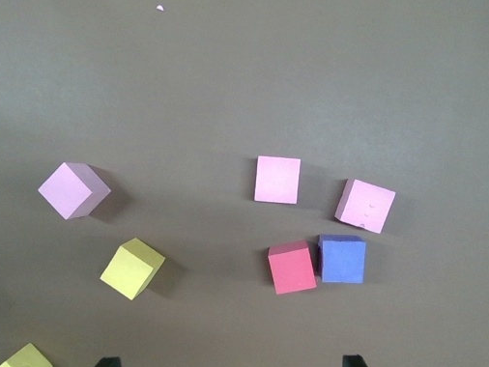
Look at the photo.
<question>If this image were spun half a turn, would the gripper appear left of the yellow block at (x=134, y=264)?</question>
<answer>yes</answer>
<question>Splitting the picture with one vertical line so the pink block at (x=364, y=206) and the pink cube at (x=289, y=259) land on different sides, which side gets the pink cube at (x=289, y=259): right or left?</question>
<answer>left</answer>
<question>Were the wrist camera rolled upside down about its lens axis, would the yellow block at (x=134, y=264) show up to the right or left of the pink block at (x=364, y=206)?</question>
<answer>right</answer>
